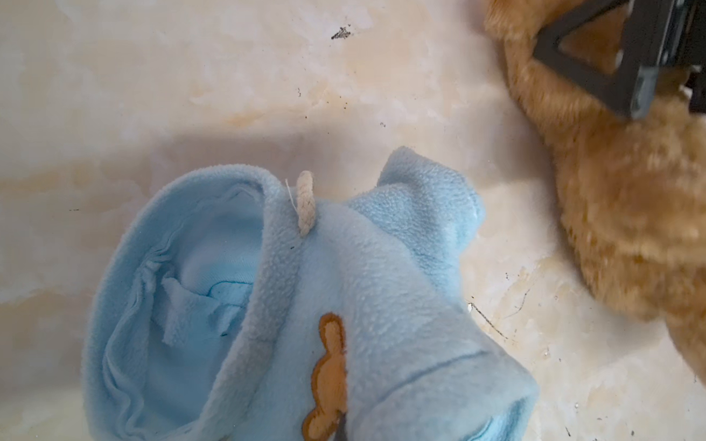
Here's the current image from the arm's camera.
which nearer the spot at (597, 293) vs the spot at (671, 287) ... The spot at (671, 287)
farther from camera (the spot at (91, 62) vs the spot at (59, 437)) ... The spot at (91, 62)
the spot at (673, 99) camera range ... 19 cm
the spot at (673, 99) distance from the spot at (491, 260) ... 13 cm
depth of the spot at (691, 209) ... 19 cm
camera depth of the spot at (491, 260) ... 23 cm
